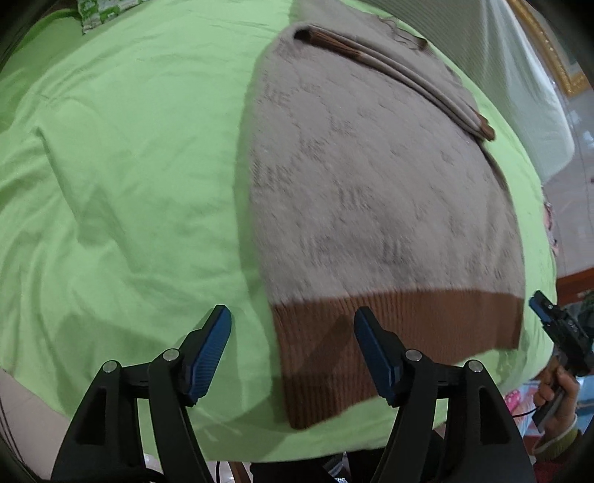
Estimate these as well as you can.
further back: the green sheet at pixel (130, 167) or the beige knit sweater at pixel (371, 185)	The beige knit sweater.
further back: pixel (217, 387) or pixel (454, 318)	Pixel (454, 318).
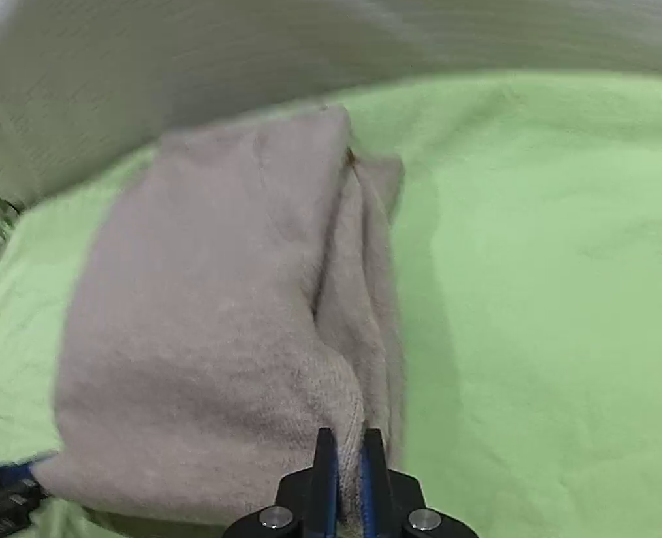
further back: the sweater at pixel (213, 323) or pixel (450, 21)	Pixel (450, 21).
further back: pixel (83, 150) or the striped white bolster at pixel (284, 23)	Pixel (83, 150).
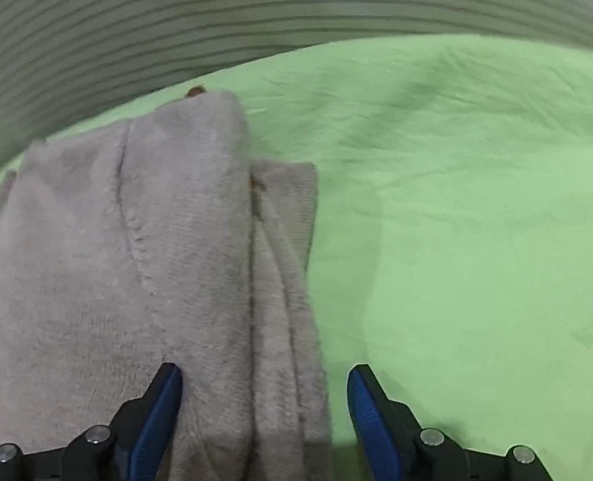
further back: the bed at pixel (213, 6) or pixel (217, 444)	The bed at pixel (213, 6).
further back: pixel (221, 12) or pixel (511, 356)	Pixel (221, 12).
